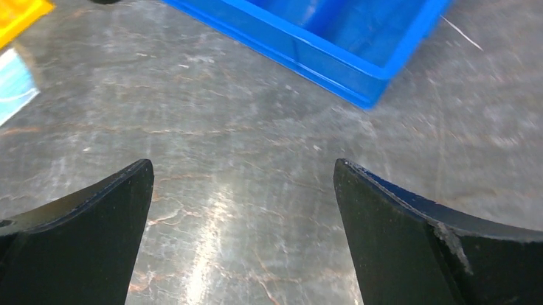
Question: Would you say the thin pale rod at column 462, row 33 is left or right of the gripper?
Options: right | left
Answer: right

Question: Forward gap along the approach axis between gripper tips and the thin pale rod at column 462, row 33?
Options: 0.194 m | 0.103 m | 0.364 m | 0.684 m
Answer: 0.194 m

